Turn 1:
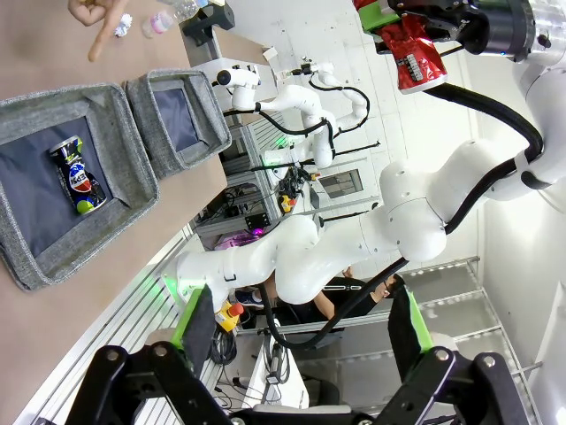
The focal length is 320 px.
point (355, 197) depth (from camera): 9.2 feet.
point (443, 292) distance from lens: 10.9 feet.
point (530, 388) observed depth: 6.3 feet.
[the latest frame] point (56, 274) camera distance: 1.1 feet.
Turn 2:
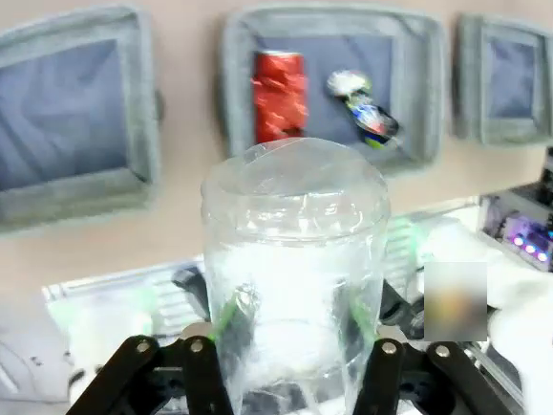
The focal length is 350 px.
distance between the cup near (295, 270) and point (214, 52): 1.2 feet.
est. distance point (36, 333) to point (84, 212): 5.1 feet.
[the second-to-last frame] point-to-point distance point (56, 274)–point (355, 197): 8.7 feet.
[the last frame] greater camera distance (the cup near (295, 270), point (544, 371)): Point (544, 371).
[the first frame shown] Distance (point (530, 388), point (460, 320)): 3.7 feet.
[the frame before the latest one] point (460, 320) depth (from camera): 9.6 feet.
